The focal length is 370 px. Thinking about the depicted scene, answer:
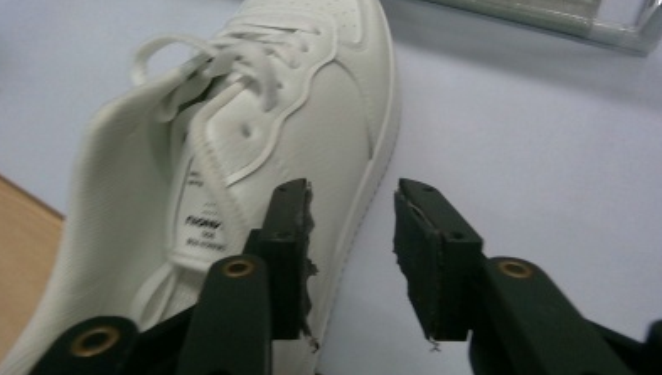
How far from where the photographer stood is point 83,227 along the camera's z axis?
10.6 centimetres

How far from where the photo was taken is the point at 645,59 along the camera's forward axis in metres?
0.21

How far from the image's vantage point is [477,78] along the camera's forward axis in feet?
0.74

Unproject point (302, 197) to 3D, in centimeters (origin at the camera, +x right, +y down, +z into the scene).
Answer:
(-0.7, 0.3, 9.5)

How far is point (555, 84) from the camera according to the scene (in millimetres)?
215

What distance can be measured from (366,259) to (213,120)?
10.7cm

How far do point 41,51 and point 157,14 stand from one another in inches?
4.23

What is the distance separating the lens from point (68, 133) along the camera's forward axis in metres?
0.26

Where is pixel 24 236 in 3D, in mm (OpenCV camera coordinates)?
(-208, 33, 241)

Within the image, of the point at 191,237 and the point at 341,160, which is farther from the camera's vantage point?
the point at 341,160

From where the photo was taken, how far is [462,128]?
8.34 inches

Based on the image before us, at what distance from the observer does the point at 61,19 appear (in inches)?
12.56

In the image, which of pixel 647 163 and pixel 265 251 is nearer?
pixel 265 251

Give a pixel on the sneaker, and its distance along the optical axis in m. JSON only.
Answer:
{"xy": [285, 113], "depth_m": 0.137}

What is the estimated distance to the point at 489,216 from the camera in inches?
7.42

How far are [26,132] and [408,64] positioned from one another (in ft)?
0.93

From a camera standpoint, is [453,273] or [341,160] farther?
[341,160]

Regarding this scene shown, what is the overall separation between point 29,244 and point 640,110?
37.9 centimetres
